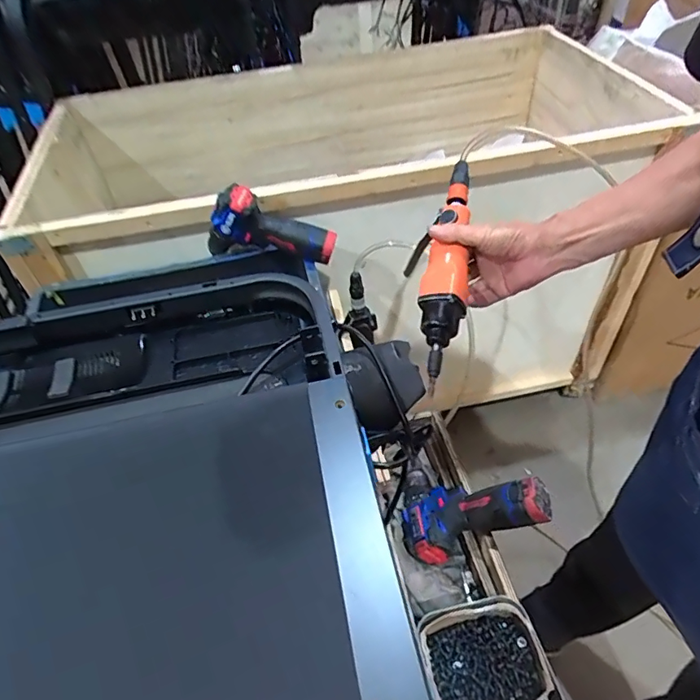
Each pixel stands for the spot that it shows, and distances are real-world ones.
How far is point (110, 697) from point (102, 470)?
0.694 feet

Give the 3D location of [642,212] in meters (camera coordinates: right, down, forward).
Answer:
(0.284, -0.134, 0.487)

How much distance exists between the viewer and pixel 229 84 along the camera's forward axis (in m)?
1.27

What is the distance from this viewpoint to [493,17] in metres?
1.41

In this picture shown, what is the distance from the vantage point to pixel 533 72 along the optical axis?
142.2 cm

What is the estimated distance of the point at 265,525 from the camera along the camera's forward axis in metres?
0.51

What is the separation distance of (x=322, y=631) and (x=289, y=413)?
22.6 cm

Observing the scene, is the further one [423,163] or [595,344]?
[423,163]

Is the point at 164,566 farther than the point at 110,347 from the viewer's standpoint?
No

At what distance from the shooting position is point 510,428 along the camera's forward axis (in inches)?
58.07

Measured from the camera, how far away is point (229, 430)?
470 millimetres

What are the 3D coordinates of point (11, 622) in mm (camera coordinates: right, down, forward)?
(-294, 237, 436)

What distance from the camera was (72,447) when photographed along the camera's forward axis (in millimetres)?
422

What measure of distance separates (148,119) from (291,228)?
70.0cm

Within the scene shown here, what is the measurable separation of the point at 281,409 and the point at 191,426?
8.2 cm

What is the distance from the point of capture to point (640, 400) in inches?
54.85

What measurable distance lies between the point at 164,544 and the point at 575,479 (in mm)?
1174

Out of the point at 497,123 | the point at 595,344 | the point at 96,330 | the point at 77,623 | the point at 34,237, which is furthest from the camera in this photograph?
the point at 497,123

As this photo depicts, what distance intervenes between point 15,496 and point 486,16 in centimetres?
158.1

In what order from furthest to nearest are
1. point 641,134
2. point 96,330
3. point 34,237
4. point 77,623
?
point 641,134
point 34,237
point 96,330
point 77,623

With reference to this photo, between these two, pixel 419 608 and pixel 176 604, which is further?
pixel 419 608

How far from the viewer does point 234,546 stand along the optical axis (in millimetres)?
501

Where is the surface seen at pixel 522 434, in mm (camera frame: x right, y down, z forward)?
(504, 246, 1461)
